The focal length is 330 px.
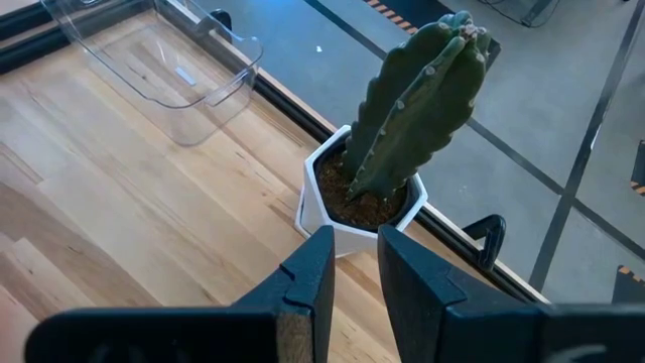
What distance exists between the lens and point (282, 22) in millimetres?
1908

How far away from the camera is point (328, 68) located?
5.981 ft

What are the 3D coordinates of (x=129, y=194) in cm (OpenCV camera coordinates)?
(-26.4, 1.5, 43.0)

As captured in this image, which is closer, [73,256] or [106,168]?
[73,256]

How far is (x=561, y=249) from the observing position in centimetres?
165.5

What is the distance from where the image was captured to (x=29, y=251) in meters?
0.374

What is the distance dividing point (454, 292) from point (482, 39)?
0.163 meters

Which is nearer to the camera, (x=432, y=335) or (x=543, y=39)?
(x=432, y=335)

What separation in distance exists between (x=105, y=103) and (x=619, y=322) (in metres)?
0.585

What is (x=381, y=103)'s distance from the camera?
23.9 cm

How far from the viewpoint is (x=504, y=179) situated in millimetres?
1766

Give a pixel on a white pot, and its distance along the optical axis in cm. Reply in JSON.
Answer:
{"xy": [345, 236], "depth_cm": 35.6}

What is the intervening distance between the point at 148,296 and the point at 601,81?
3.186m

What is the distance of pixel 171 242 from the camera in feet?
1.370

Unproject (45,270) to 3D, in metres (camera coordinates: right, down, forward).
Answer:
(-0.324, 0.101, 0.370)

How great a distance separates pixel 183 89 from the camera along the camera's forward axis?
1.703ft

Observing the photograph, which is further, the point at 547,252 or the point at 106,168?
the point at 547,252

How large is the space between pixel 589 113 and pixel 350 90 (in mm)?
1731
